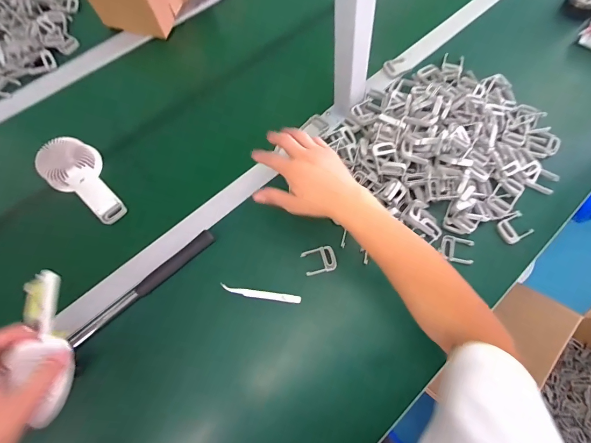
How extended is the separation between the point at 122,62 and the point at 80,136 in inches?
7.11

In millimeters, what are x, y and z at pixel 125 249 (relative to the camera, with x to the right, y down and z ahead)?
(-292, 48, 620)

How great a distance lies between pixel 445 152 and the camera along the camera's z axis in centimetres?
53.7

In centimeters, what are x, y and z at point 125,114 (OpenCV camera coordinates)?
(-37.0, -23.7, 78.6)

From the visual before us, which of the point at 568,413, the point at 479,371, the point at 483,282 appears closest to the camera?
the point at 479,371

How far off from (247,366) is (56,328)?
0.302 meters

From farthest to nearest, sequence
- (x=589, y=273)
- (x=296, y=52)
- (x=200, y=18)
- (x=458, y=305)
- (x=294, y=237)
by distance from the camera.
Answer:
(x=589, y=273) > (x=200, y=18) > (x=296, y=52) > (x=294, y=237) > (x=458, y=305)

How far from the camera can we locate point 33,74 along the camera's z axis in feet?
2.346

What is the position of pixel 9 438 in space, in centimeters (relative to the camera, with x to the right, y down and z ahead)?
(-27.0, 20.8, 35.2)

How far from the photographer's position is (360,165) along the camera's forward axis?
0.544 metres

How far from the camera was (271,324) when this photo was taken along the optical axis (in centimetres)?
64.4

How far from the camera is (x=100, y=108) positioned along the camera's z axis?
0.760 m

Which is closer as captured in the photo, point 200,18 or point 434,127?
point 434,127

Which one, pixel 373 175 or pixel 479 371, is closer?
pixel 479 371

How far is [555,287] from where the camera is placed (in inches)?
58.80

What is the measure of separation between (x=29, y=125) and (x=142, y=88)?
225mm

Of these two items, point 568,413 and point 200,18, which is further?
point 568,413

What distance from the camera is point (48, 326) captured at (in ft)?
1.396

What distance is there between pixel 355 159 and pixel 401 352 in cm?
32.1

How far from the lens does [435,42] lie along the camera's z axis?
0.670 m

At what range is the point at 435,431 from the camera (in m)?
0.279

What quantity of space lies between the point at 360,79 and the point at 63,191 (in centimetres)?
53.5

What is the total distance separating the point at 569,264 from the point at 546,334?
37.69 inches
